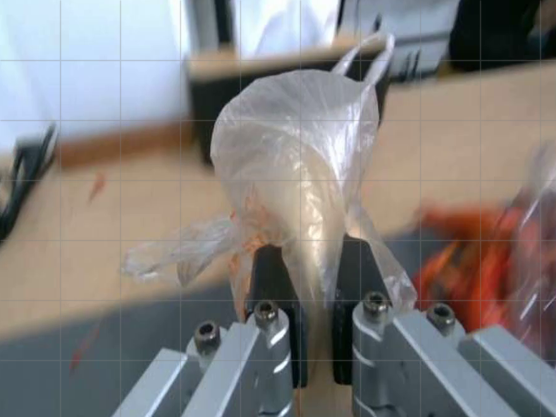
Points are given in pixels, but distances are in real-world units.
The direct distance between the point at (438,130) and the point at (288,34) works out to 8.6 in.
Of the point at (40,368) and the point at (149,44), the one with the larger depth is the point at (149,44).
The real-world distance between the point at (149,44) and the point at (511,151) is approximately 16.9 in.
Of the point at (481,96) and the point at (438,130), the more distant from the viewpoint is the point at (481,96).
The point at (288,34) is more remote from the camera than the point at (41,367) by 6.6 in.
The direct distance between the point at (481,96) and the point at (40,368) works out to 23.5 in.
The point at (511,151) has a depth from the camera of 14.2 in.
